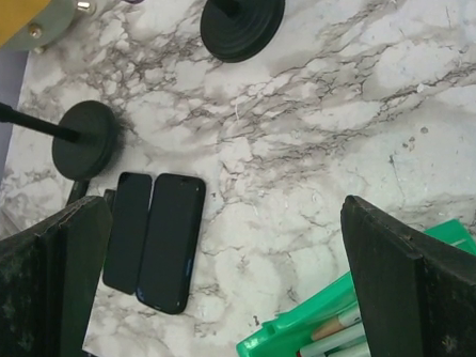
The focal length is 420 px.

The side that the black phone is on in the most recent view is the left.
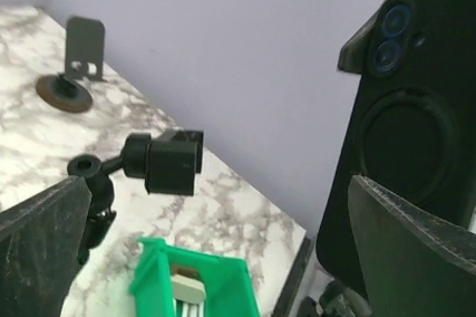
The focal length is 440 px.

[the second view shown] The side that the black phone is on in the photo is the right.
